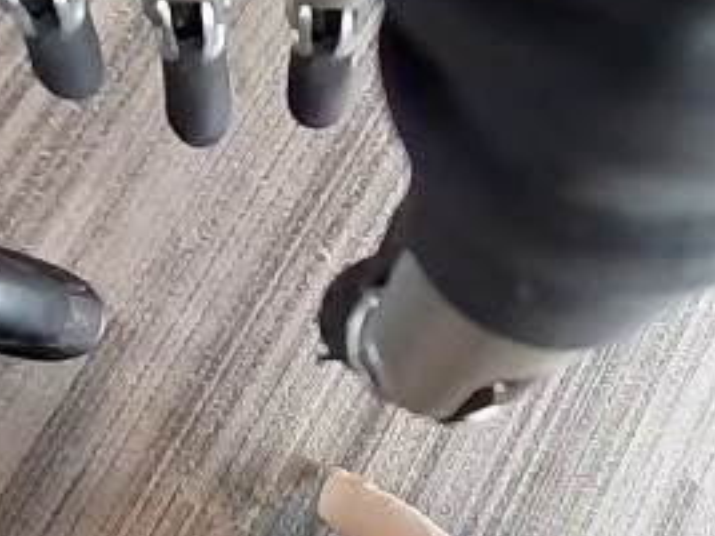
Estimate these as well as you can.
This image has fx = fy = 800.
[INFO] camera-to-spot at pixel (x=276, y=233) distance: 24.0 inches
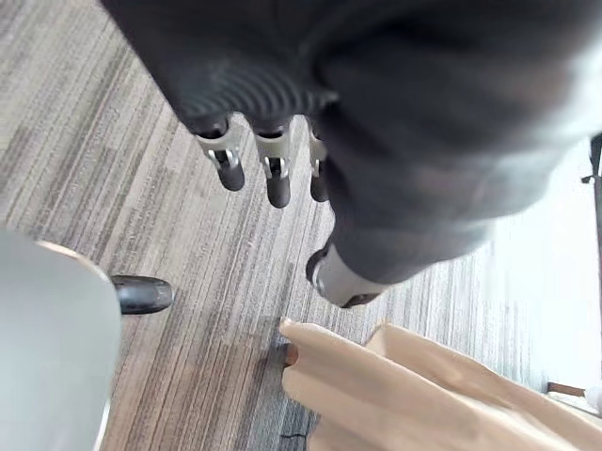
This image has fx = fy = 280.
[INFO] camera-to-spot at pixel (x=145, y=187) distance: 21.0 inches
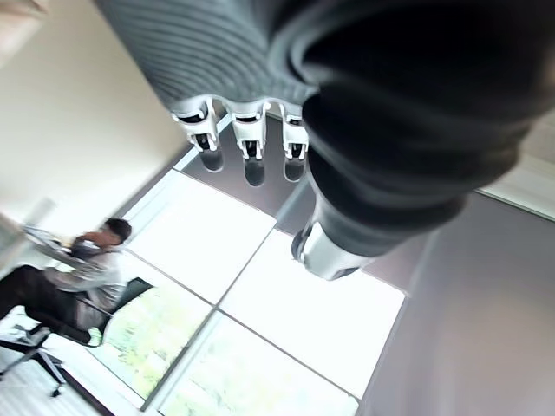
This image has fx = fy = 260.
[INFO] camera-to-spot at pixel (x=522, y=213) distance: 70.1 inches
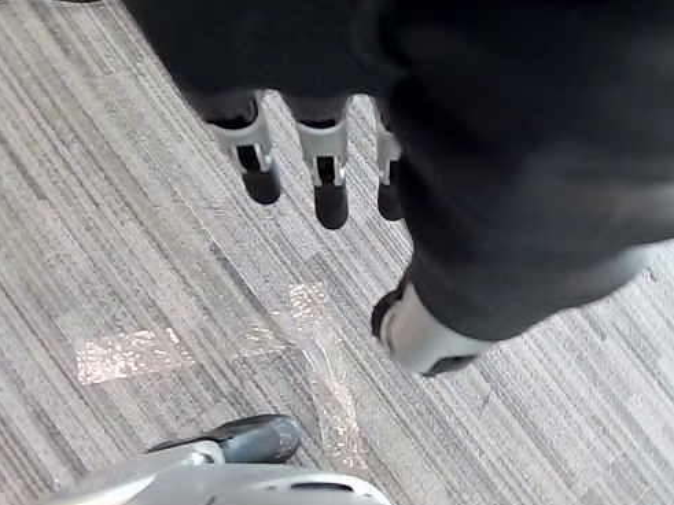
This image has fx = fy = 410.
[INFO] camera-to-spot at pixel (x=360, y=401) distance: 23.3 inches
